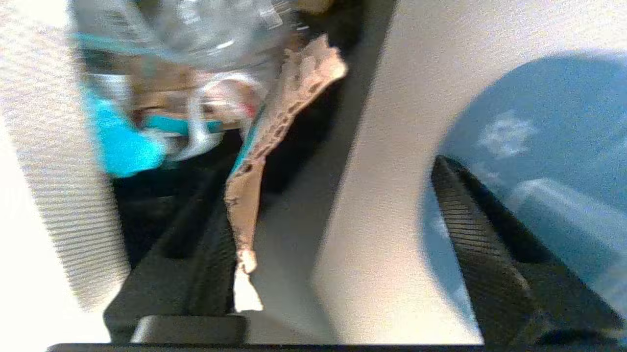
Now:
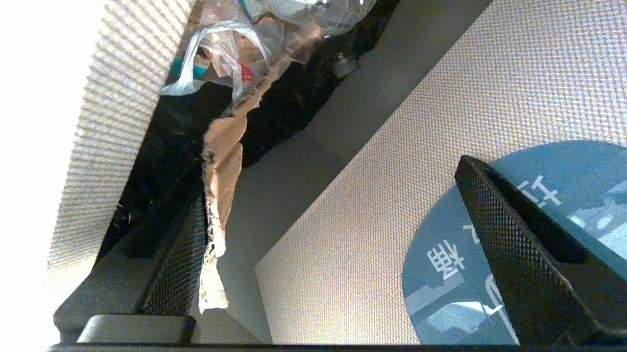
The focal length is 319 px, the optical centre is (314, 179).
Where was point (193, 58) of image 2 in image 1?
[201, 117]
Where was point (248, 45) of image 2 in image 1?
[245, 85]
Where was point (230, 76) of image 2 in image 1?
[235, 120]
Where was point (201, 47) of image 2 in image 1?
[204, 105]
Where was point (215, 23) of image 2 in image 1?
[207, 80]
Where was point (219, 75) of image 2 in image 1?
[230, 122]
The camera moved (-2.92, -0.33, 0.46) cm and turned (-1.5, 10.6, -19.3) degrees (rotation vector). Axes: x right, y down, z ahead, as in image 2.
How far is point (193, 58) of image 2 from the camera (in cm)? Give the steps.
Match in image 1: (201, 117)
Lens distortion: small
Without the rotation = (201, 117) rotated by (1.5, -10.6, 19.3) degrees = (161, 56)
Disparity in x = 161 - 193 = -32 px
Pixels from centre = 161 - 314 = -153 px
Depth = (focal length × move right - pixels from centre × move ahead) / disparity = (319 × (-2.92) - (-153) × 0.46) / (-32) = (-931.48 - (-70.38)) / (-32) = -861.1 / (-32) = 26.9 cm
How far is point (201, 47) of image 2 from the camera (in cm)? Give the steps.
Match in image 1: (204, 105)
Lens distortion: small
Without the rotation = (204, 105) rotated by (1.5, -10.6, 19.3) degrees = (169, 45)
Disparity in x = 169 - 201 = -32 px
Pixels from centre = 169 - 314 = -145 px
Depth = (focal length × move right - pixels from centre × move ahead) / disparity = (319 × (-2.92) - (-145) × 0.46) / (-32) = (-931.48 - (-66.7)) / (-32) = -864.78 / (-32) = 27.0 cm
